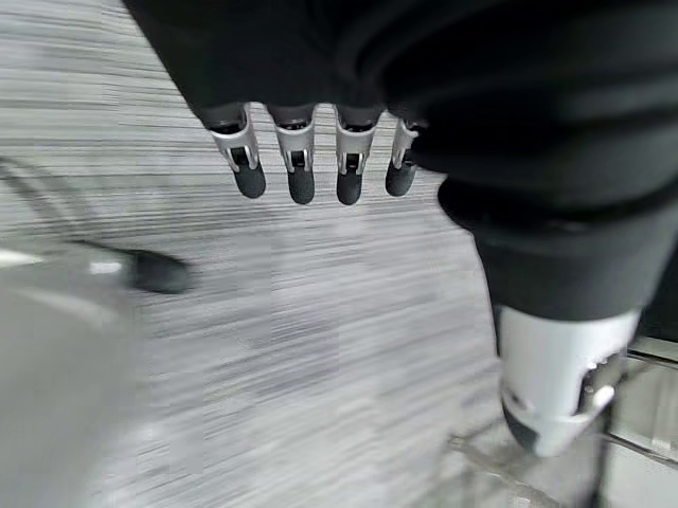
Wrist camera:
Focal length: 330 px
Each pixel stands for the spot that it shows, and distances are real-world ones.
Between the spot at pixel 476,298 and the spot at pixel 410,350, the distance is 257 mm.
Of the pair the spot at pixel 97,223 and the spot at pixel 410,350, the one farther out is the spot at pixel 410,350.
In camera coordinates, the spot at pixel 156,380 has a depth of 567 mm.
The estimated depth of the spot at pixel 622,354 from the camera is 56 mm.
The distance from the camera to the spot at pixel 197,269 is 578 mm.
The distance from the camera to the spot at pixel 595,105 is 39 mm.
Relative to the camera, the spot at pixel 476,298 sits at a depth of 930 mm.
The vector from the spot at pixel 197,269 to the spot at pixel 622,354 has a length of 604 mm.
